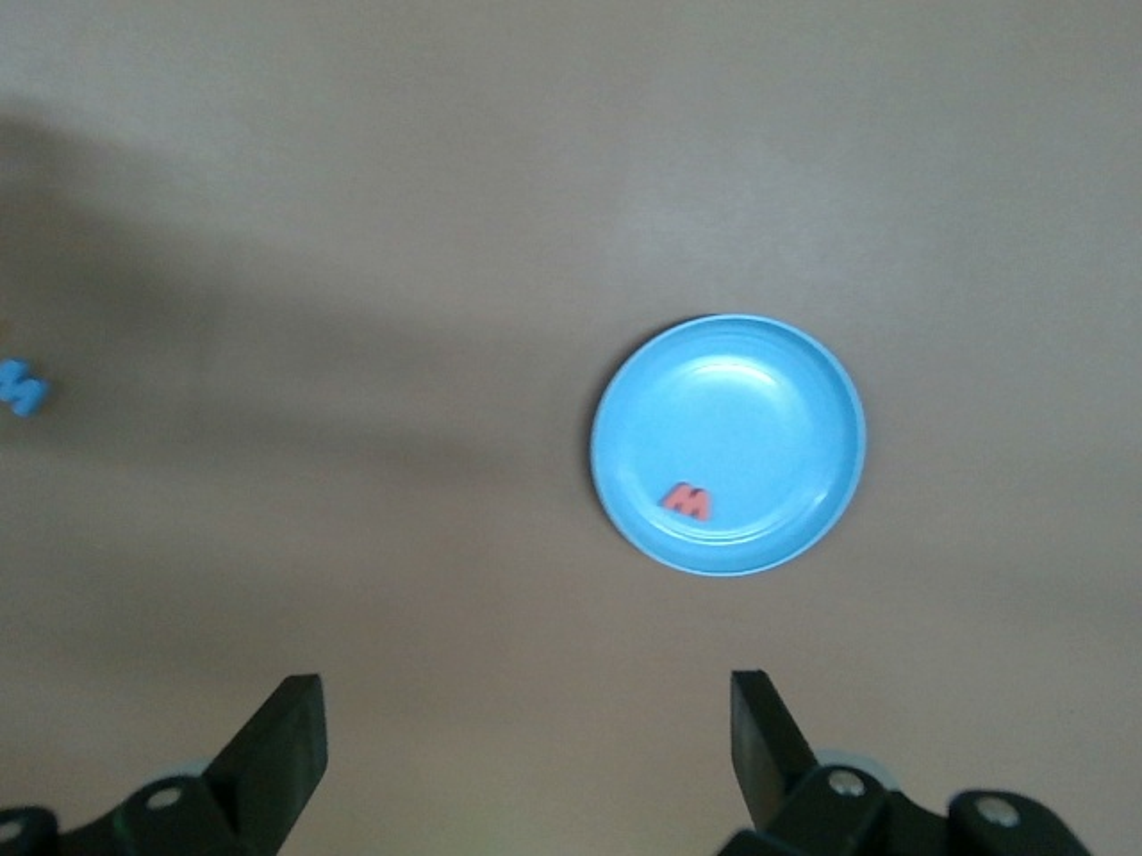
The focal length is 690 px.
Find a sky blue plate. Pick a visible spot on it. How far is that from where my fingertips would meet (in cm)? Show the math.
Where the fingertips would meet: at (529, 682), depth ≈ 16.4 cm
Sky blue plate: at (727, 437), depth ≈ 51.9 cm
Forward = object depth - fingertip depth = 51.9 - 16.4 = 35.5 cm
Right of the fingertips ≈ 12.5 cm
Down from the fingertips ≈ -5.5 cm
Distance = √(forward² + right² + down²) = √(35.5² + 12.5² + (-5.5)²) = 38.0 cm
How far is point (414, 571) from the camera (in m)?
0.550
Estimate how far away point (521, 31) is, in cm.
46.4
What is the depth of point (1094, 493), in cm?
52.9
